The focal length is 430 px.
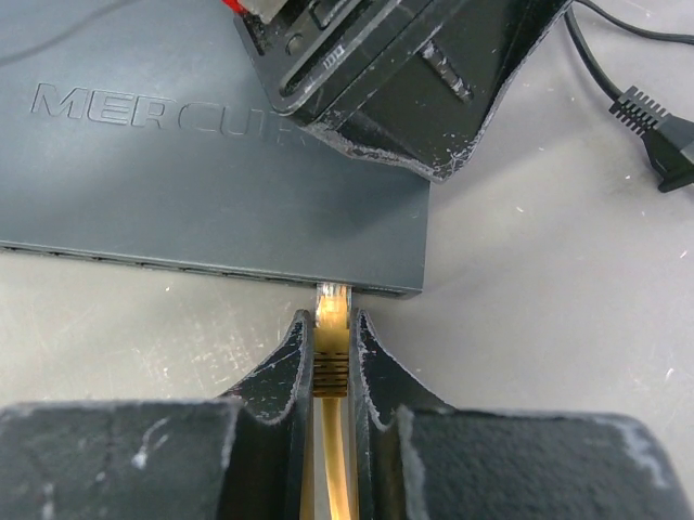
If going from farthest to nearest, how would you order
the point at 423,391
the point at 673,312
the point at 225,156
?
the point at 673,312 → the point at 225,156 → the point at 423,391

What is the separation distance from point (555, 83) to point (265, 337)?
16.0 cm

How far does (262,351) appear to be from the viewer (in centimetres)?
15.2

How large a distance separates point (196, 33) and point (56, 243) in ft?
0.28

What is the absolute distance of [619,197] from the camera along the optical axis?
0.17 meters

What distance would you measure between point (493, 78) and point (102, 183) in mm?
123

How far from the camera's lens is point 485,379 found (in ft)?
0.50

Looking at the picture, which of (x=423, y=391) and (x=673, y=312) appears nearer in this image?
(x=423, y=391)

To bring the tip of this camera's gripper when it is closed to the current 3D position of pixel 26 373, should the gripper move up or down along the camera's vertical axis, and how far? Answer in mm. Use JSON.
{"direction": "down", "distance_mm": 18}

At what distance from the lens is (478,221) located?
0.17 meters

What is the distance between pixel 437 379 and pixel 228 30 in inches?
5.69

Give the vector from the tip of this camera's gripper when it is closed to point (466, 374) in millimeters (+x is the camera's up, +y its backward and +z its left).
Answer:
(-20, -4, -47)

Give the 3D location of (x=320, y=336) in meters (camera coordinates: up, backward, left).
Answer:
(-0.021, -0.122, 0.008)

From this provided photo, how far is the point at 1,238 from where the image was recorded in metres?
0.13

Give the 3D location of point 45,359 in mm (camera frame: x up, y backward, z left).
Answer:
(-34, -148, 107)

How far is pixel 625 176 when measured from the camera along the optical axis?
173 millimetres

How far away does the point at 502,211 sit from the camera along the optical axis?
0.17 m

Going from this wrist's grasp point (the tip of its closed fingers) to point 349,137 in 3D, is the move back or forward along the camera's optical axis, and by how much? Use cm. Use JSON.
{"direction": "back", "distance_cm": 6.5}

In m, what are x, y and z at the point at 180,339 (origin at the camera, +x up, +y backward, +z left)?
(-0.027, -0.152, 0.060)

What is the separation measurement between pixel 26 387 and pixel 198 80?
4.81 inches

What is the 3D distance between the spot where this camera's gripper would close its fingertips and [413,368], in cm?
3.3

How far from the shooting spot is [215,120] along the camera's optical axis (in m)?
0.14

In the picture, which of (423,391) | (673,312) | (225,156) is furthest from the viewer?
(673,312)

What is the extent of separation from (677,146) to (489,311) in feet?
0.29

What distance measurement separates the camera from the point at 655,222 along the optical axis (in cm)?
16.9

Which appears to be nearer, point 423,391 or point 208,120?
point 423,391

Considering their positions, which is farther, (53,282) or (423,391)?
(53,282)
